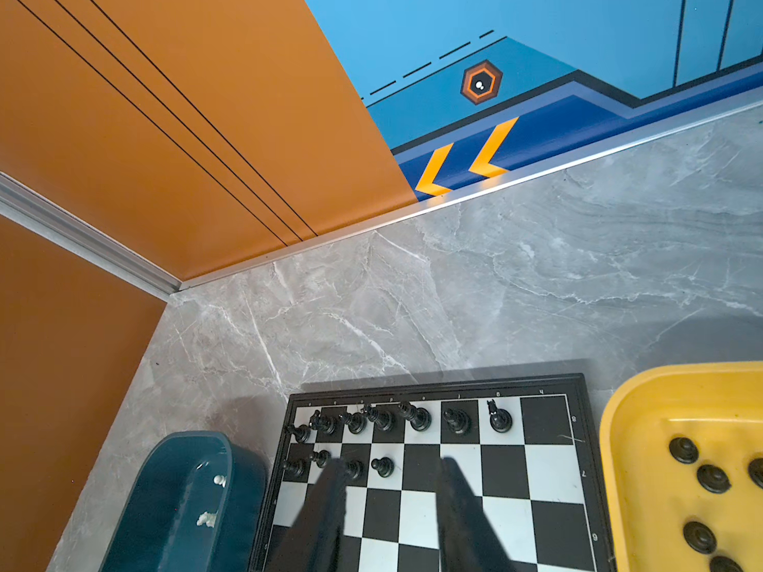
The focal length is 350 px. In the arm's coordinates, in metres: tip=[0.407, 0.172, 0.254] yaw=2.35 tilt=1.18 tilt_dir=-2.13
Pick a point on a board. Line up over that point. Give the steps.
Board: pixel (529, 468)
Going straight down, the gripper lands at: (533, 523)
Gap right in the picture ≈ 0.005 m
Gap up in the picture ≈ 0.033 m
Picture right, in the arm's axes = (cos(yaw), sin(yaw)) = (cos(2.35), sin(2.35)) = (-0.703, 0.711)
Picture up, in the arm's axes = (-sin(yaw), cos(yaw)) = (-0.711, -0.703)
Move = gap right * picture right + gap up * picture up = 0.005 * (-0.703, 0.711) + 0.033 * (-0.711, -0.703) = (-0.027, -0.020) m
Target = tip + move = (0.407, 0.172) + (-0.027, -0.020) = (0.380, 0.152) m
Length of the move = sqrt((-0.027)^2 + (-0.020)^2) = 0.034 m
Already lined up (within 0.02 m)? 0.034 >= 0.02, so no
